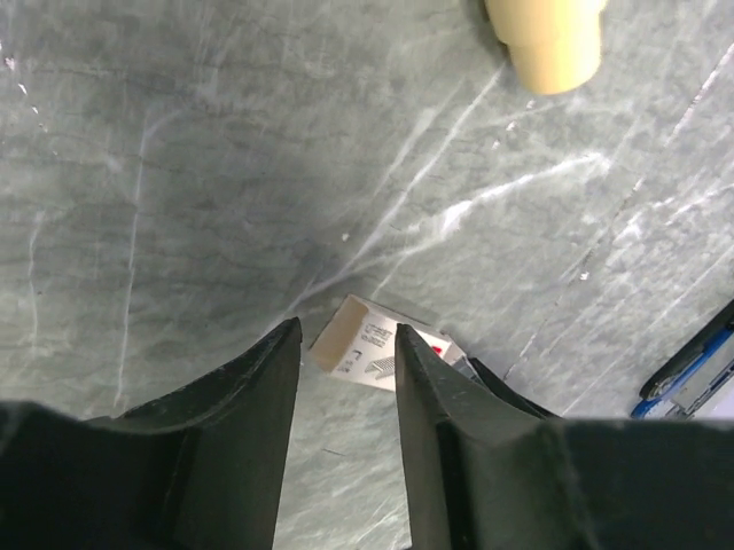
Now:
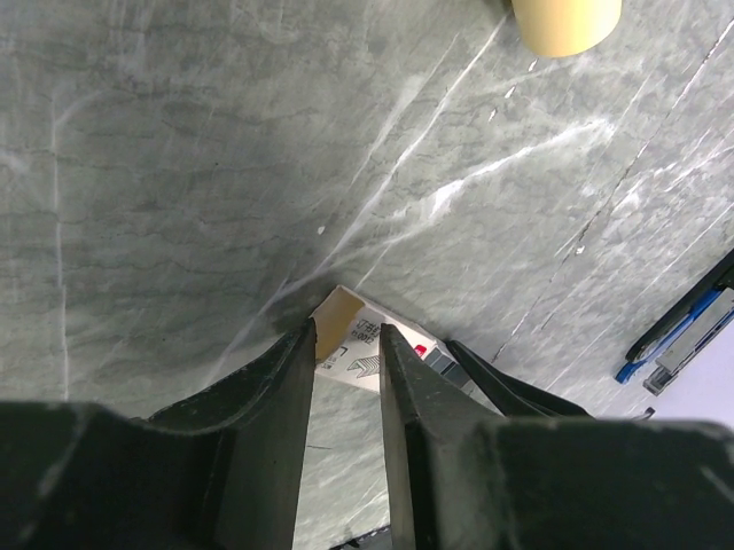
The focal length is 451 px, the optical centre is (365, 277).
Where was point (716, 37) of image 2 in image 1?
[699, 85]
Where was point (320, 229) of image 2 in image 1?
[344, 236]
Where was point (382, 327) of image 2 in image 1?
[398, 327]
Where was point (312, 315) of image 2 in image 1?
[334, 315]
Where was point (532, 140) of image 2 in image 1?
[533, 168]
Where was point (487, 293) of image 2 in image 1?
[495, 311]
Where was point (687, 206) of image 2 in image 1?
[690, 241]
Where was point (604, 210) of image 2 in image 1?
[606, 238]
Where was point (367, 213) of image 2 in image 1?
[386, 225]
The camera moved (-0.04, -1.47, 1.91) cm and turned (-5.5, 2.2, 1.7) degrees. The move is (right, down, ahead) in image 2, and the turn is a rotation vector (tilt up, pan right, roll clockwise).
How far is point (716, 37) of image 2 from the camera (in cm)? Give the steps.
Same point in image 1: (699, 85)
Lens distortion: small
Without the rotation = (699, 85) rotated by (5.5, -2.2, -1.7) degrees = (681, 28)
Shift in x = 681 - 716 = -35 px
Pixels from centre = 681 - 365 = 316 px
Depth = (focal length * move right - pixels from centre * move ahead) / shift = (451 * (-0.04) - 316 * 1.91) / (-35) = (-18.04 - 603.56) / (-35) = -621.6 / (-35) = 17.8 cm
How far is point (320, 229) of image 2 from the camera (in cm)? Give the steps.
Same point in image 1: (344, 236)
Lens distortion: small
Without the rotation = (344, 236) rotated by (5.5, -2.2, -1.7) degrees = (324, 193)
Shift in y = 193 - 229 = -36 px
Pixels from centre = 193 - 277 = -84 px
Depth = (focal length * move down - pixels from centre * move ahead) / shift = (451 * (-1.47) - (-84) * 1.91) / (-36) = (-662.97 - (-160.44)) / (-36) = -502.53 / (-36) = 14.0 cm
